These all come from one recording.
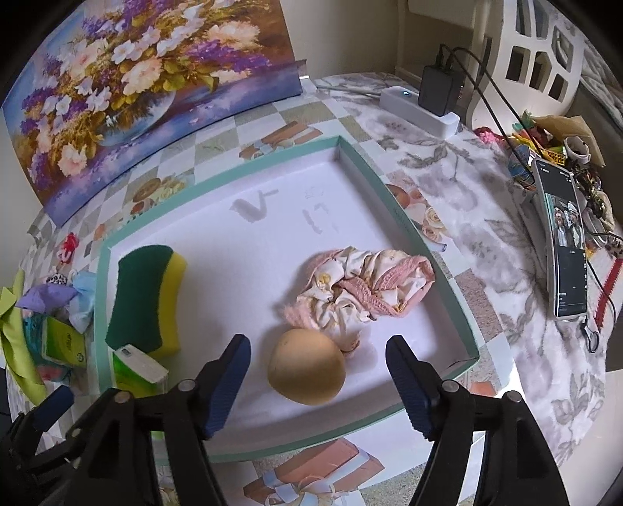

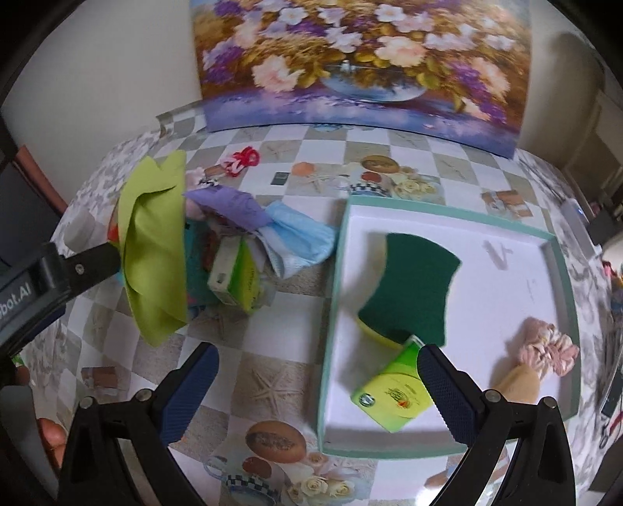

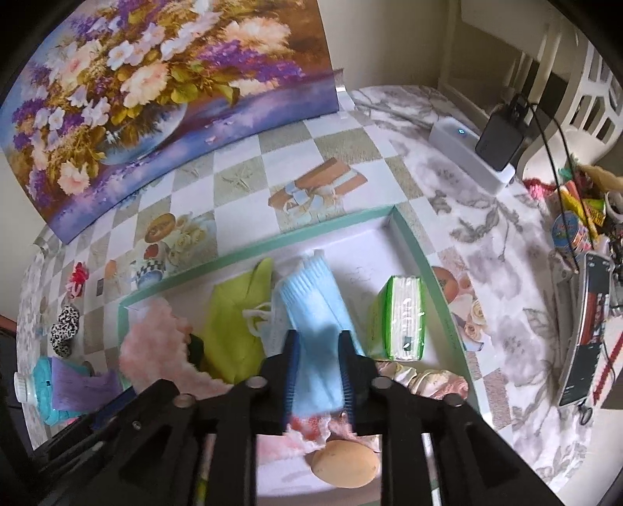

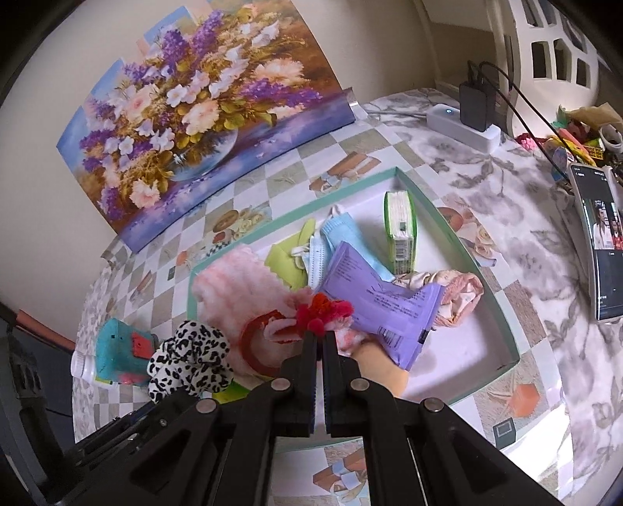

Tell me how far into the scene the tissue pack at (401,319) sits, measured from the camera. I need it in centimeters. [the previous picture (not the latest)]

12.2 cm

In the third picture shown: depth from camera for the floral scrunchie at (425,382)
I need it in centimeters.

13.9 cm

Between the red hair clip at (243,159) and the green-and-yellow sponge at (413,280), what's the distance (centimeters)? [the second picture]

26.6 cm

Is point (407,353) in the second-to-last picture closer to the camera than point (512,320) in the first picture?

yes

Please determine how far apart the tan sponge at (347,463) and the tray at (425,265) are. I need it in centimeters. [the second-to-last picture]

15.8 cm

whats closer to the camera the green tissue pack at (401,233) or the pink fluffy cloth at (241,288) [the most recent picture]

the green tissue pack

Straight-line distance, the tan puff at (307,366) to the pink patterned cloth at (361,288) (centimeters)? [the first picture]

5.9 cm

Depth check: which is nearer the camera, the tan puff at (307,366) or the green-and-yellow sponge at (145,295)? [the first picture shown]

the tan puff

